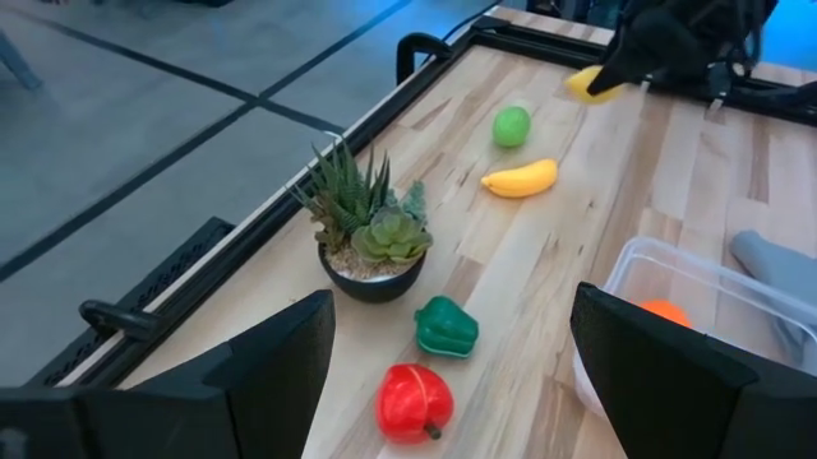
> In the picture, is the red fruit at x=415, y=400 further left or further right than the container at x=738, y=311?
left
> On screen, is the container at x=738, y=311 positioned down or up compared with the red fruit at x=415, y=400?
up
